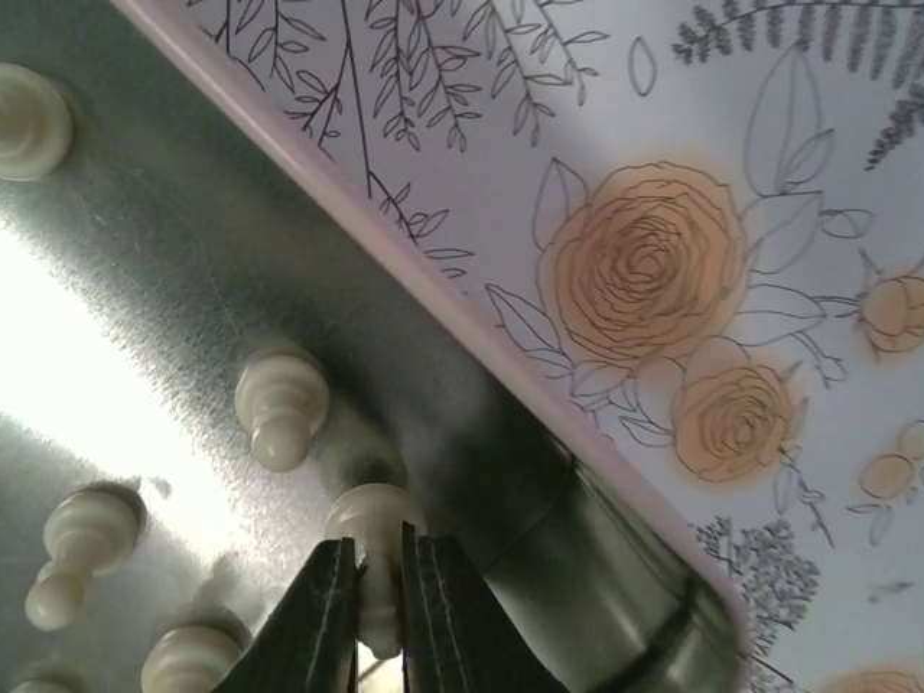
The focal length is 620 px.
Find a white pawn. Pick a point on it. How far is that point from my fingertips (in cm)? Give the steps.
Where the fingertips would meet: pixel (390, 572), depth ≈ 9.5 cm
White pawn: pixel (93, 527), depth ≈ 10.8 cm
Forward = object depth - fingertip depth = 10.8 - 9.5 = 1.3 cm
Right of the fingertips ≈ -5.2 cm
Down from the fingertips ≈ -0.3 cm
Straight-line distance = √(forward² + right² + down²) = √(1.3² + (-5.2)² + (-0.3)²) = 5.4 cm
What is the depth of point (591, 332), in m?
0.120
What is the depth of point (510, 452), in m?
0.119
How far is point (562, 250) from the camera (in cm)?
11.4
